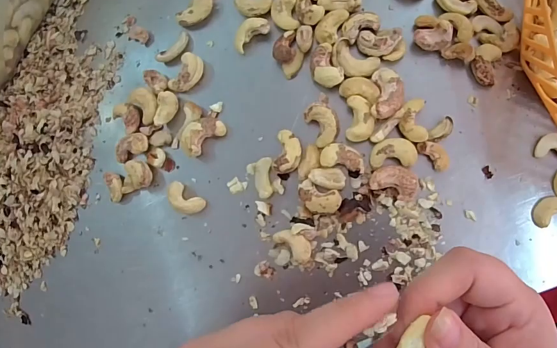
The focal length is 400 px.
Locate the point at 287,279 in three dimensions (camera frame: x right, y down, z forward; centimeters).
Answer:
(0.5, 6.2, 22.9)

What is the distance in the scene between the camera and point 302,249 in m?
0.22

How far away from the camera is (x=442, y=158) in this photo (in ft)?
0.70

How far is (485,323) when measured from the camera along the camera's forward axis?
133 mm

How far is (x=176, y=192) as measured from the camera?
23.5 centimetres

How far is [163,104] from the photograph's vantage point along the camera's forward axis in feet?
0.79

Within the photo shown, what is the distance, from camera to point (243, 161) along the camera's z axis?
0.24 metres

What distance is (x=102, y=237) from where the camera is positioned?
0.835 ft

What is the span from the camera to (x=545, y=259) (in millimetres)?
204

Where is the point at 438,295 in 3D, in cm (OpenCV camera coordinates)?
(5.7, 4.3, 12.8)

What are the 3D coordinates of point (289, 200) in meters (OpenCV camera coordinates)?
(0.006, 0.016, 0.234)

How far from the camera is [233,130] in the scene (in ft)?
0.80
